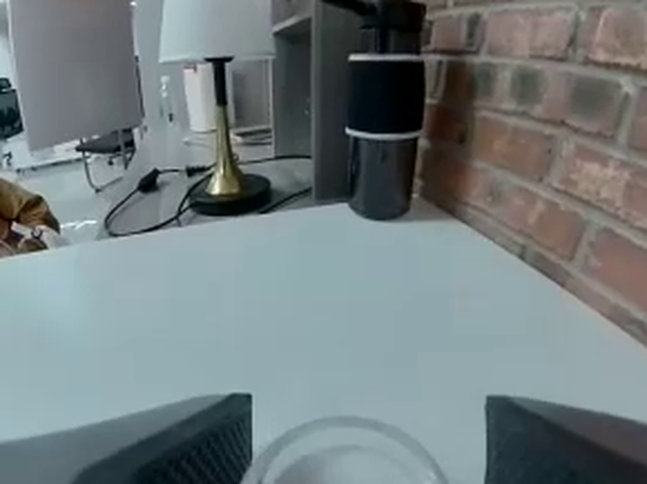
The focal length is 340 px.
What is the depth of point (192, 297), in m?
0.270
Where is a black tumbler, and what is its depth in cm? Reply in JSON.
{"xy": [387, 72], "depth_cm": 33.3}
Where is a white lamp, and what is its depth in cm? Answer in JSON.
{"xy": [213, 5], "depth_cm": 34.1}
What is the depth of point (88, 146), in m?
2.357
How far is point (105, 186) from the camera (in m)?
2.632
